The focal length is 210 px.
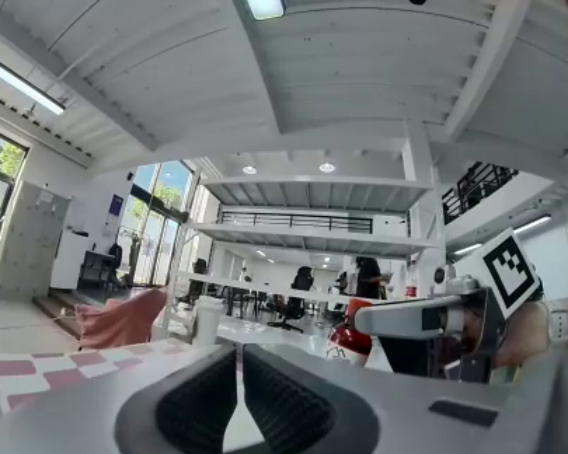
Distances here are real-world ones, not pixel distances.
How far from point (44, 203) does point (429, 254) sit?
5004 millimetres

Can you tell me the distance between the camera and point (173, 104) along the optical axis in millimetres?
2138

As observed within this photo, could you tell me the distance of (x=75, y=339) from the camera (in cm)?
144.2

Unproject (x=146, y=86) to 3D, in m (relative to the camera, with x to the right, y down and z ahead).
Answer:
(-1.432, -1.624, 1.819)

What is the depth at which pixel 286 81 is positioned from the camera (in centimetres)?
191.1

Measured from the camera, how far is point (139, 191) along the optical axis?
4.517m

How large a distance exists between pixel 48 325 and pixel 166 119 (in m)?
3.088

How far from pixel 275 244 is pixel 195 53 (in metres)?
1.995

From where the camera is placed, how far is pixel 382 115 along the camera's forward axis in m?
2.208

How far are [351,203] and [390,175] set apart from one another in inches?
205.09

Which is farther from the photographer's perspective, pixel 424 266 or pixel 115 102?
pixel 115 102

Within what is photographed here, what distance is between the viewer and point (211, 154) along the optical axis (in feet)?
8.742

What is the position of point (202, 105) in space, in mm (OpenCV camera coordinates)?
(-893, -1451, 2200)

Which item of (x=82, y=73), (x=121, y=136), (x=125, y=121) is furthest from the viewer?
(x=121, y=136)

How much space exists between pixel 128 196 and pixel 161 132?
253.4 centimetres

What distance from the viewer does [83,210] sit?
9.253ft

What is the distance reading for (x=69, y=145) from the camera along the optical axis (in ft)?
8.507

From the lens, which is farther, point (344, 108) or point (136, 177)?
point (136, 177)

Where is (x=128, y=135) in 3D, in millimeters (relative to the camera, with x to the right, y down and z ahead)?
(-2079, -1339, 2330)

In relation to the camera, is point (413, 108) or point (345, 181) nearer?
point (345, 181)

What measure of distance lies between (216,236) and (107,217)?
353.9 centimetres

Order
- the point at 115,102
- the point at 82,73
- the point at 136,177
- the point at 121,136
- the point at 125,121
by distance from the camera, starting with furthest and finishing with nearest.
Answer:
the point at 136,177 → the point at 121,136 → the point at 125,121 → the point at 115,102 → the point at 82,73

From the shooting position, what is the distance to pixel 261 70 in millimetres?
1625
